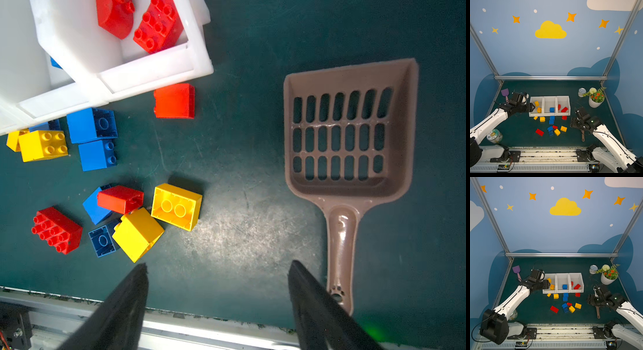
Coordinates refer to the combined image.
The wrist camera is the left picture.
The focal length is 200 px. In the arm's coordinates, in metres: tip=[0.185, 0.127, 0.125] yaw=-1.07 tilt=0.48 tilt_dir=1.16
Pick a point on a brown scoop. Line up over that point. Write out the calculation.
Brown scoop: at (341, 209)
Spot straight below the gripper: (245, 203)
Gap right in the picture ≈ 0.080 m
Gap up in the picture ≈ 0.010 m (measured parallel to the ground, though from here the point appears below the landing spot)
Picture right, in the arm's axes = (cos(yaw), sin(yaw)) = (cos(-1.07), sin(-1.07)) = (0.480, -0.877)
Picture up, in the arm's axes = (-sin(yaw), cos(yaw)) = (0.877, 0.480)
Move = gap right × picture right + gap up × picture up = 0.080 × (0.480, -0.877) + 0.010 × (0.877, 0.480) = (0.047, -0.065) m
Goal = tip + move = (0.185, 0.127) + (0.047, -0.065) = (0.232, 0.062) m
Length of the move = √(0.047² + (-0.065)²) = 0.080 m
Lined up before moving (within 0.02 m)? 0.080 ≥ 0.02, so no
